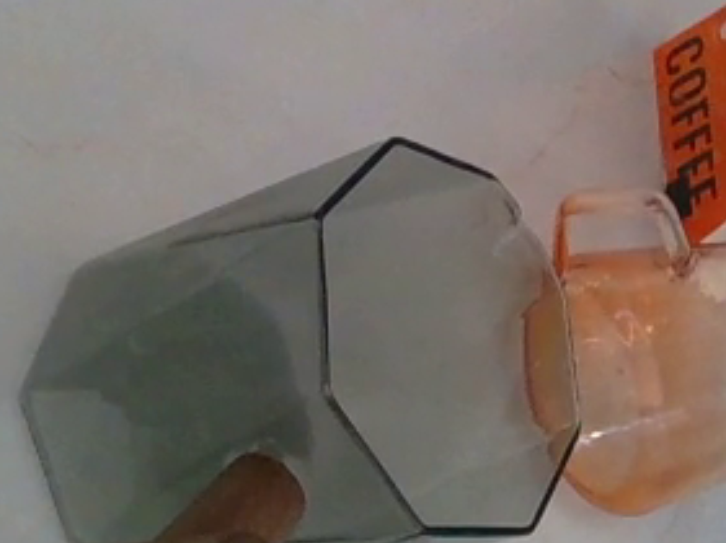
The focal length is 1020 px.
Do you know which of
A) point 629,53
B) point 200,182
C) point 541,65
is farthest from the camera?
point 629,53

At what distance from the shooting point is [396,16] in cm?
38.1

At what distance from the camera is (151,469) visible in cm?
20.6

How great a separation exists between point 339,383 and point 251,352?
20 mm

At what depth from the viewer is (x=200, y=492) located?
18.2 cm

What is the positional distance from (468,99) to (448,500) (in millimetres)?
243

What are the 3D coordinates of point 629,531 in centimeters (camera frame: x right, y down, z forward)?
(10.7, 10.5, 40.3)

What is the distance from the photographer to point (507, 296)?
0.219 metres

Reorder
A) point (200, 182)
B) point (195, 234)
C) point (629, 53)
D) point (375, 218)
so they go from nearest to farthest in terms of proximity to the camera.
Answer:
point (375, 218), point (195, 234), point (200, 182), point (629, 53)

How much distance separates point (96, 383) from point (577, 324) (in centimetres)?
20.6

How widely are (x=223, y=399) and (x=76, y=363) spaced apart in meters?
0.049

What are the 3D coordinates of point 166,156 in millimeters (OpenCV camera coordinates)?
(-54, -32, 285)

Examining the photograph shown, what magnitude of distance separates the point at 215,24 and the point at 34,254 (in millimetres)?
102

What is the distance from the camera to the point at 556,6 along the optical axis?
1.564ft

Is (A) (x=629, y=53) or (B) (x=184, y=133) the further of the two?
(A) (x=629, y=53)

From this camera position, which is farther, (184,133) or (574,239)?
(574,239)

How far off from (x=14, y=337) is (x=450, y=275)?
4.10 inches

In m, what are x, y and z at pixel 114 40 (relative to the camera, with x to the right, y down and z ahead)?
(-0.068, -0.063, 0.283)

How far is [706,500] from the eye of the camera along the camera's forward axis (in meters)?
0.455

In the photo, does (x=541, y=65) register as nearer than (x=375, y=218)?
No

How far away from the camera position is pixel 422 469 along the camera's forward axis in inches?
7.27

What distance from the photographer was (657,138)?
0.519m

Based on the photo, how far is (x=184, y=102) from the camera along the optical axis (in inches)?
11.60
